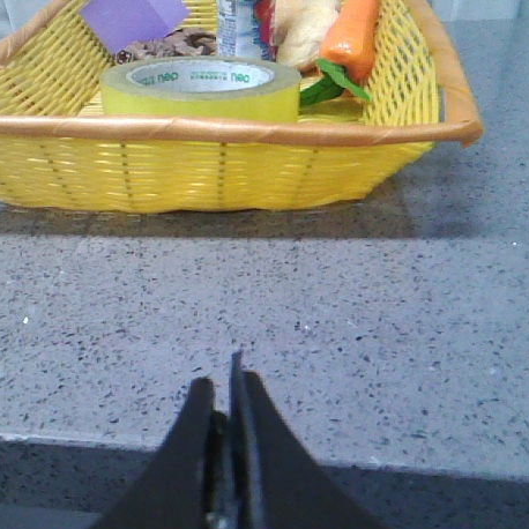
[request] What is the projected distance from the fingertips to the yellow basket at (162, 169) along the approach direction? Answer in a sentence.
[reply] The forward offset of the yellow basket at (162, 169) from the gripper's fingertips along the gripper's axis is 17.7 cm.
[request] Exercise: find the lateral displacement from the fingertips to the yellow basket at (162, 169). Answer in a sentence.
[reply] For the fingers to line up with the yellow basket at (162, 169), the hand should shift 3.0 cm left.
